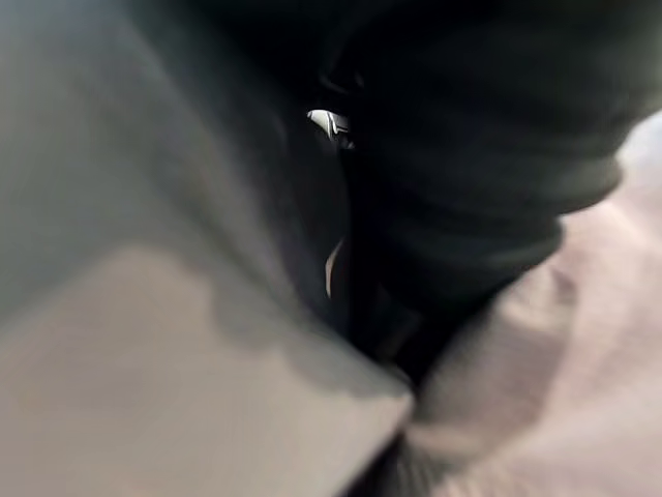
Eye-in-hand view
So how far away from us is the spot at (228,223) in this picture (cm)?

about 6.9 cm

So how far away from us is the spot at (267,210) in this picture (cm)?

about 8.4 cm

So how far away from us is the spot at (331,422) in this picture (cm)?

about 6.2 cm

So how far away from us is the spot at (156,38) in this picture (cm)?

about 7.3 cm

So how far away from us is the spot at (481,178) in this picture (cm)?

about 6.7 cm

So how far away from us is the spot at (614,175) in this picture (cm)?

about 6.3 cm

